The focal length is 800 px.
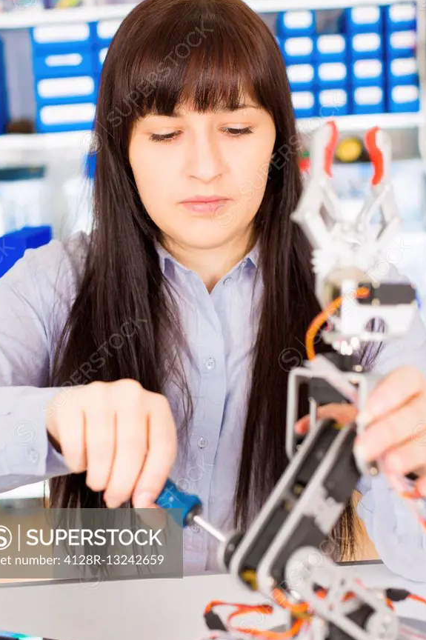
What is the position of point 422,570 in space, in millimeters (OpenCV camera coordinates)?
(191, 229, 730)

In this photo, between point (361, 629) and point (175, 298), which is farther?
point (175, 298)

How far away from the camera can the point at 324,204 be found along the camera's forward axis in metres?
0.49

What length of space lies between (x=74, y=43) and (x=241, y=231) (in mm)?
1370

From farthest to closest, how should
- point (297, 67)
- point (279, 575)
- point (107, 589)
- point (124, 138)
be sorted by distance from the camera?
point (297, 67) > point (124, 138) > point (107, 589) > point (279, 575)

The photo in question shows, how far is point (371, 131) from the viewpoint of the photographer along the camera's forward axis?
51 cm

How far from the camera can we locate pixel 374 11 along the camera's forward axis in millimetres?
2190

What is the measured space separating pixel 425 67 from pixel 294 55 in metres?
0.37

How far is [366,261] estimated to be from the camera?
469 mm

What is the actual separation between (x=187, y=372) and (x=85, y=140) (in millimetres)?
1317

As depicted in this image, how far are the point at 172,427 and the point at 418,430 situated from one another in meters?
0.17

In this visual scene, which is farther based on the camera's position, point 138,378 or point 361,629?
point 138,378

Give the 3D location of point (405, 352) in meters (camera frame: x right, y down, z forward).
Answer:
(0.23, 0.04, 0.95)

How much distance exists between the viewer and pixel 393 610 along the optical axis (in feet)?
1.61

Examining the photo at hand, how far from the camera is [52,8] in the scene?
90.4 inches

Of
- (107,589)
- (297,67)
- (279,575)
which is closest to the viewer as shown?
(279,575)

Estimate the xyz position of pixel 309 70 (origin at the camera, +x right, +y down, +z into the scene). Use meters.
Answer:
(0.27, -0.69, 2.19)

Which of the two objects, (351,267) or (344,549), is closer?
(351,267)

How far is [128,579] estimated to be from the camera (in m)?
0.76

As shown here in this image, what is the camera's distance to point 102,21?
2.17m

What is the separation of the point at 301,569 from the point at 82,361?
0.56 metres

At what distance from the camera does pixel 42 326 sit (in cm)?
104

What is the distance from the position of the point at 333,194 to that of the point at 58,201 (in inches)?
82.0
